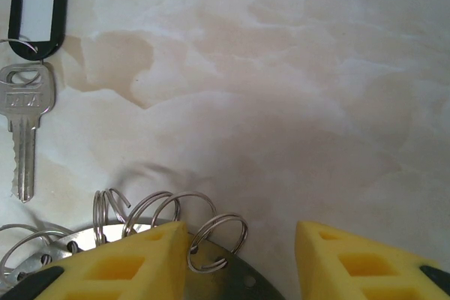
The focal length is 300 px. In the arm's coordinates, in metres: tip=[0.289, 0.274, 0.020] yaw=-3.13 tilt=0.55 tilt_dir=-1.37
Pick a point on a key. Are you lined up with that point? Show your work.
Key: at (24, 102)
Where the gripper would land: (245, 225)
Error right in the picture ≈ -0.087 m
Error up in the picture ≈ 0.046 m
Picture right, in the arm's axes = (cos(yaw), sin(yaw)) = (cos(-3.13), sin(-3.13)) = (-1.000, -0.012)
Picture up, in the arm's axes = (-sin(yaw), cos(yaw)) = (0.012, -1.000)
Move = error right · picture right + error up · picture up = -0.087 · (-1.000, -0.012) + 0.046 · (0.012, -1.000) = (0.088, -0.045) m
Target = tip + move = (0.289, 0.274) + (0.088, -0.045) = (0.377, 0.229) m
Length of the move = √(0.088² + (-0.045)²) = 0.099 m
Lined up (within 0.02 m)? 0.099 ≥ 0.02, so no
